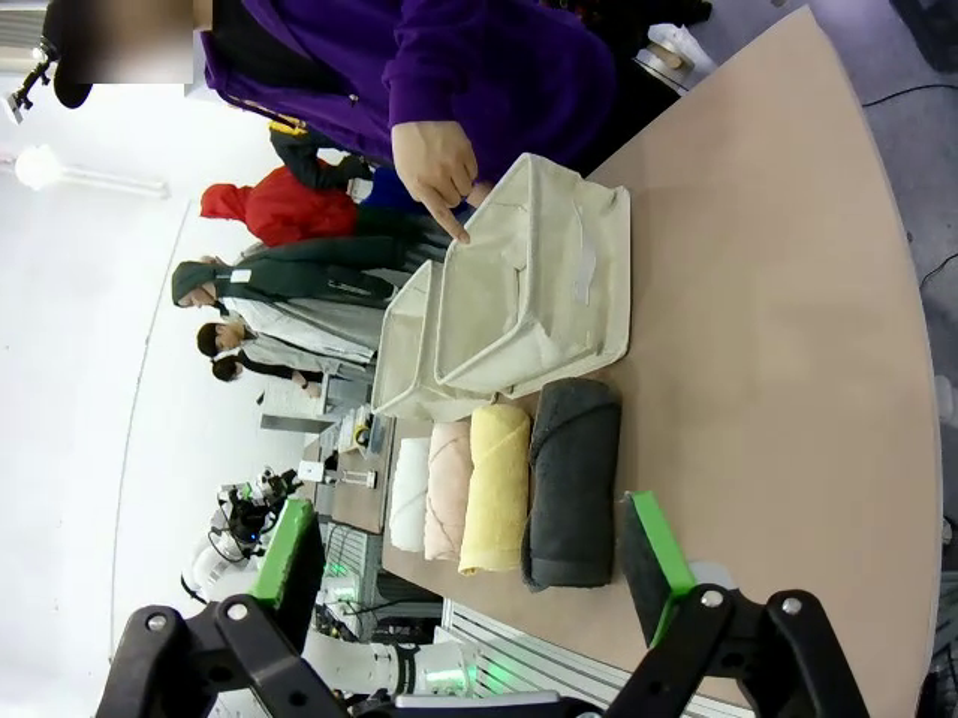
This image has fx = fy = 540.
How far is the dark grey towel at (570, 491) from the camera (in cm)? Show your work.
Real size: about 20.2 cm
Edges: (565, 585), (577, 379)
Size in the image = sqrt((577 - 565)^2 + (585 - 379)^2) = 206 px
Distance = focal length * real size / size in the image = 540 * 20.2 / 206 = 53.0 cm
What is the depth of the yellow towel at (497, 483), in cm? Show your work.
Real size: about 20.9 cm
Edges: (490, 571), (505, 405)
Size in the image = sqrt((505 - 490)^2 + (571 - 405)^2) = 167 px
Distance = focal length * real size / size in the image = 540 * 20.9 / 167 = 67.6 cm
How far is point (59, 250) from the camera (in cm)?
442.5
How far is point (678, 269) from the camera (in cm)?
51.0
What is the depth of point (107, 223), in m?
4.753
